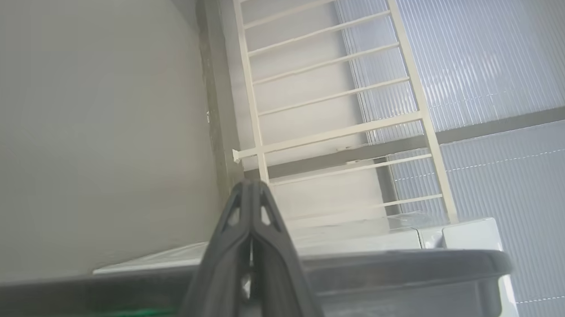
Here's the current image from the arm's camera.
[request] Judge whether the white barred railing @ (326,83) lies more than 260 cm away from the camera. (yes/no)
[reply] No.
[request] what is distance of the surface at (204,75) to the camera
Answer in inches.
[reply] 48.1 in.
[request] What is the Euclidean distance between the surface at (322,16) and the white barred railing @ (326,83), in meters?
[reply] 0.335 m.
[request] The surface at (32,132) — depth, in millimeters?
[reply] 485 mm.
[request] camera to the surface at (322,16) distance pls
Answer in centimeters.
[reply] 119.7 cm.
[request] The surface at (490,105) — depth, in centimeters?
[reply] 109.0 cm.
